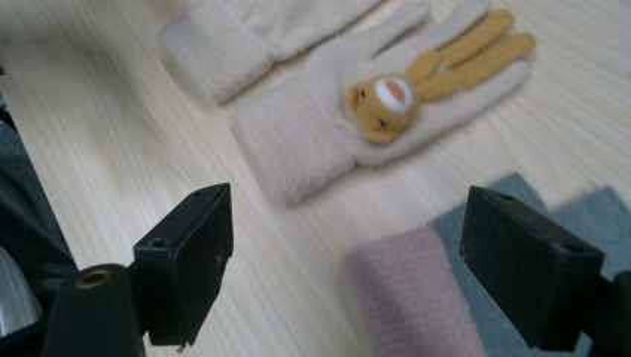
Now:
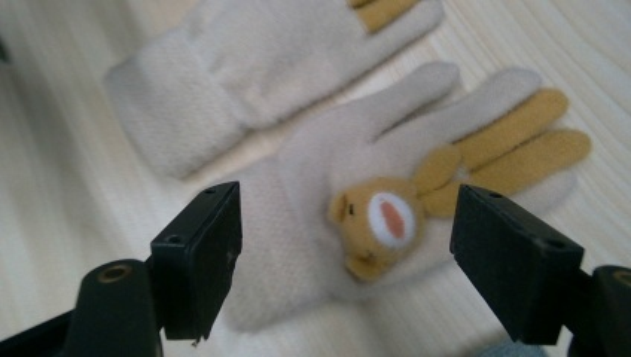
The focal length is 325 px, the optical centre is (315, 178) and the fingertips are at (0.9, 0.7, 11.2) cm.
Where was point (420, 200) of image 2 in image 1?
[414, 85]
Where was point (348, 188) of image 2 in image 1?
[358, 84]
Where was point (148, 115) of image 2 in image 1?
[197, 52]
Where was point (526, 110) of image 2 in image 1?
[484, 24]
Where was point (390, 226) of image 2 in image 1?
[393, 93]
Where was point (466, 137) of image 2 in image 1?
[442, 47]
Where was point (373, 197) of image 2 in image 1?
[378, 80]
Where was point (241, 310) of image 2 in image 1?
[286, 177]
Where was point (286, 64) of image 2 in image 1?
[299, 12]
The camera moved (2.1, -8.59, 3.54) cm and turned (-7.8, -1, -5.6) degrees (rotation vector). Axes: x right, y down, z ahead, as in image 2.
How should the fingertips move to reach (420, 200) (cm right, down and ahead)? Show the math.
In image 1: (414, 85)
Lens distortion: small
Corrected for the turn = (414, 85) rotated by (7.8, 1, 5.6) degrees = (437, 45)
Disparity in y = 45 - 200 = -155 px
Pixels from centre = 45 - 178 = -133 px
Depth = (focal length * move down - pixels from centre * move ahead) / disparity = (325 * (-8.59) - (-133) * 3.54) / (-155) = (-2791.75 - (-470.82)) / (-155) = -2320.93 / (-155) = 15.0 cm
Right of the camera = (x - centre x) * depth / focal length = (420 - 315) * 15.0 / 325 = 4.8 cm
Down from the camera = (y - centre y) * depth / focal length = (200 - 178) * 15.0 / 325 = 1.0 cm
Offset = (right, down, depth) - fingertips = (4.8, 1.0, 15.0) - (0.9, 0.7, 11.2) = (3.9, 0.3, 3.8) cm
Between the fingers? no
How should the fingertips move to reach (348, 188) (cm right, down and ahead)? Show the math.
In image 1: (358, 84)
Lens distortion: small
Corrected for the turn = (358, 84) rotated by (7.8, 1, 5.6) degrees = (378, 39)
Disparity in y = 39 - 188 = -149 px
Pixels from centre = 39 - 178 = -139 px
Depth = (focal length * move down - pixels from centre * move ahead) / disparity = (325 * (-8.59) - (-139) * 3.54) / (-149) = (-2791.75 - (-492.06)) / (-149) = -2299.69 / (-149) = 15.4 cm
Right of the camera = (x - centre x) * depth / focal length = (348 - 315) * 15.4 / 325 = 1.6 cm
Down from the camera = (y - centre y) * depth / focal length = (188 - 178) * 15.4 / 325 = 0.5 cm
Offset = (right, down, depth) - fingertips = (1.6, 0.5, 15.4) - (0.9, 0.7, 11.2) = (0.7, -0.2, 4.2) cm
Between the fingers? no
